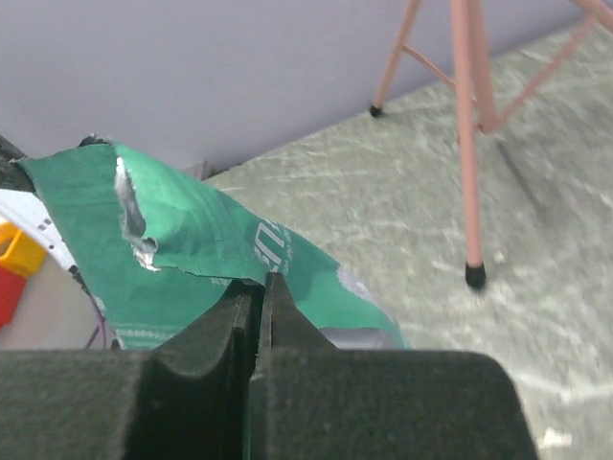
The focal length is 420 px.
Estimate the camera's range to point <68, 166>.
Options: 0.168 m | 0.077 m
0.168 m

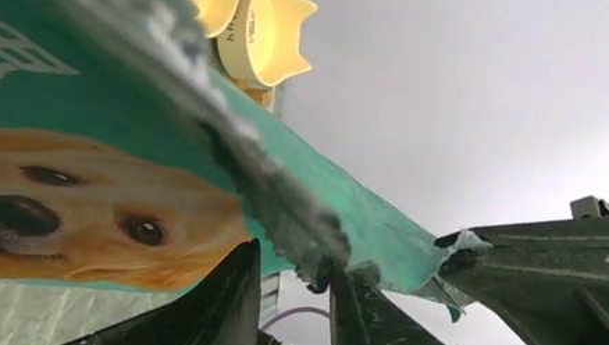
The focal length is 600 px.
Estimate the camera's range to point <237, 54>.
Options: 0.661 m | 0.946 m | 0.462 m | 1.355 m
0.661 m

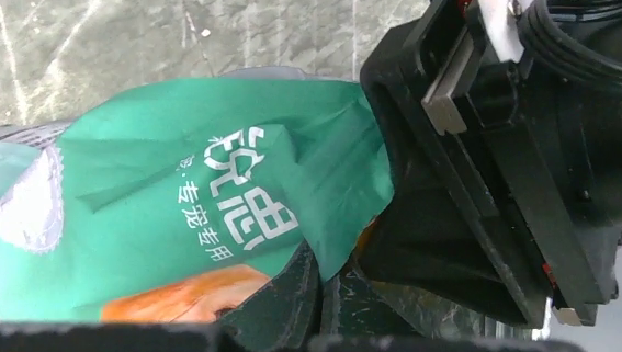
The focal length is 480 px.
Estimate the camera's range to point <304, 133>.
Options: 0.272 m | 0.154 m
0.154 m

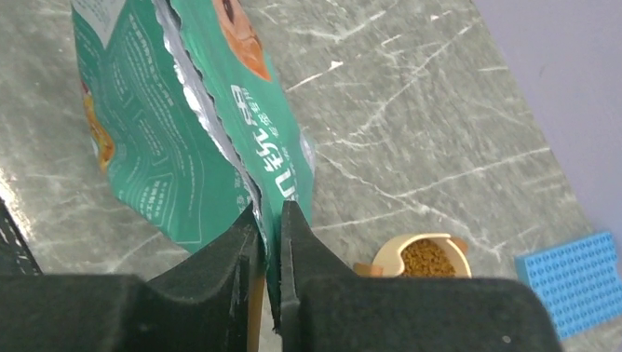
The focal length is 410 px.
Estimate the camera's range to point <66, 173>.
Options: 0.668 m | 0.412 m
0.412 m

